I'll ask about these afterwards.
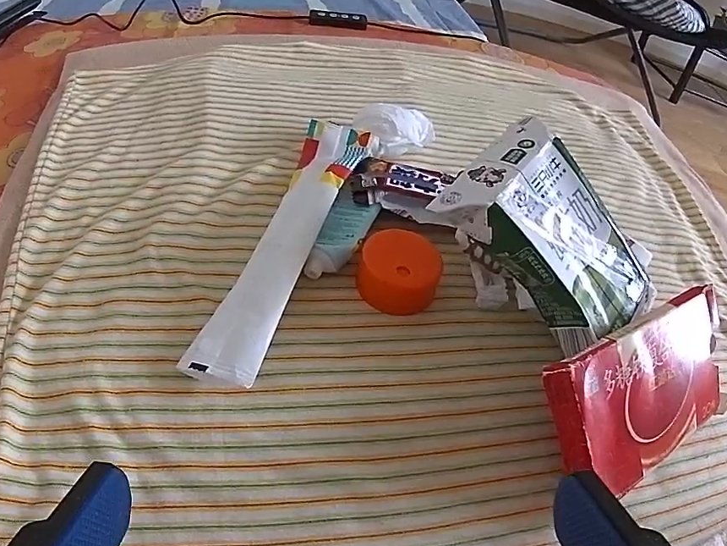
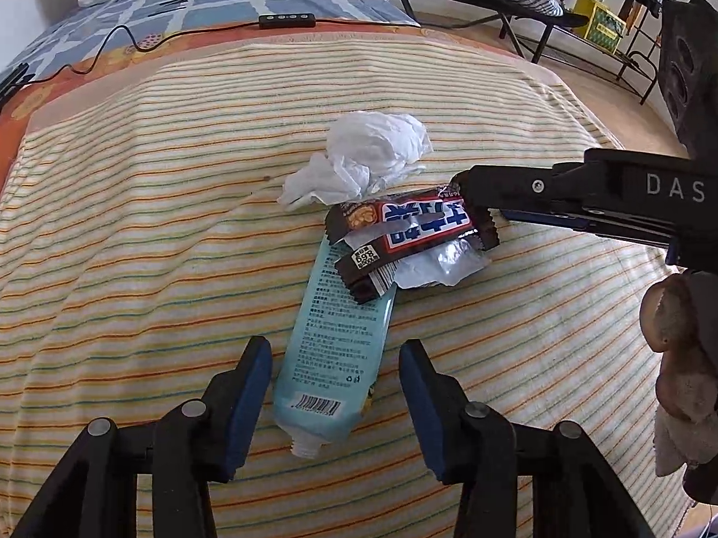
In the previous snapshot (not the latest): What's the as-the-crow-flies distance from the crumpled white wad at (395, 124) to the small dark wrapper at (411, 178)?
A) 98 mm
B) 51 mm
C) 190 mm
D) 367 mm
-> B
